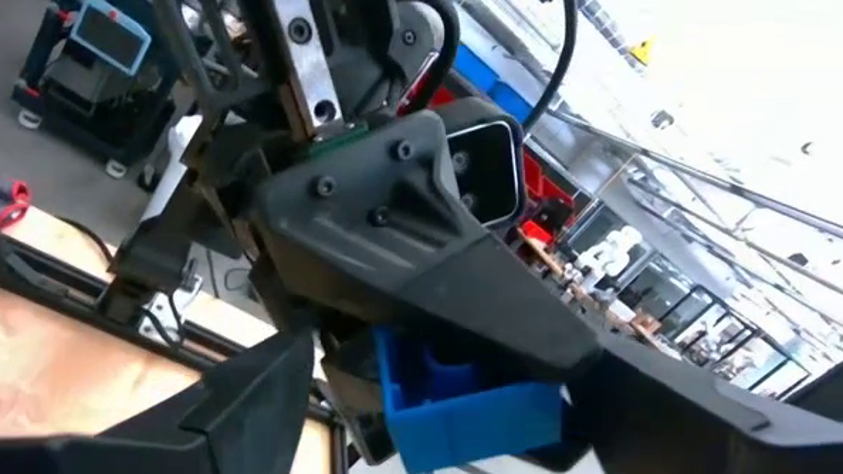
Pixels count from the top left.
In the wrist camera view, aligning the jaws with the blue block @ (463, 419) takes a move of 0.004 m to the right and 0.006 m down.
